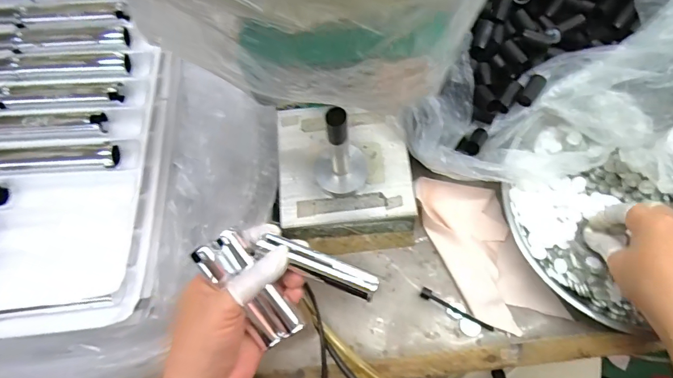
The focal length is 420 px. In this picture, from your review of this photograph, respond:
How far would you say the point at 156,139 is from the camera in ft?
1.184

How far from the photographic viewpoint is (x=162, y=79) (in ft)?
1.231

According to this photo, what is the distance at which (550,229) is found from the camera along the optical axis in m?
0.397

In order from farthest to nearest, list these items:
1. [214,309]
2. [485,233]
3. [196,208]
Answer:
[485,233] > [196,208] > [214,309]

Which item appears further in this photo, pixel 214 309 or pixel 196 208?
pixel 196 208

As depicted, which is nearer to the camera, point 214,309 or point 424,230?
point 214,309

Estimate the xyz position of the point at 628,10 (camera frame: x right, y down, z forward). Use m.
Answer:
(0.308, -0.188, 0.431)

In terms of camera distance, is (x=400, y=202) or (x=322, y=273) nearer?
(x=322, y=273)

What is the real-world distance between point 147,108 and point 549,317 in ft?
1.306

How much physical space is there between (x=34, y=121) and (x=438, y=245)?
36.3 cm

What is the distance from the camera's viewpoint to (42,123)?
13.45 inches

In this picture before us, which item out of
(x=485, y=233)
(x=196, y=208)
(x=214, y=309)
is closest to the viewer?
(x=214, y=309)

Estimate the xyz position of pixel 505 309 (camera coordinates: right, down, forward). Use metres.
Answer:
(0.154, 0.110, 0.381)

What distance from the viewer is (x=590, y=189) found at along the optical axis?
1.362ft

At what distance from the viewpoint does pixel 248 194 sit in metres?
0.389

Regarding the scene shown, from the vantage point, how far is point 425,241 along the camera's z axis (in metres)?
0.411

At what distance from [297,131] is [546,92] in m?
0.244

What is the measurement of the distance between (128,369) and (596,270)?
0.420 m

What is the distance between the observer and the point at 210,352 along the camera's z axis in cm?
27.0

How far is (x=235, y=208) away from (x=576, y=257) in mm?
322

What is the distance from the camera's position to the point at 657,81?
0.363 meters

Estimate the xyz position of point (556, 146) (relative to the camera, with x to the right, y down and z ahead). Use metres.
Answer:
(0.224, -0.043, 0.422)

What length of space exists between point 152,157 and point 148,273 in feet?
0.313
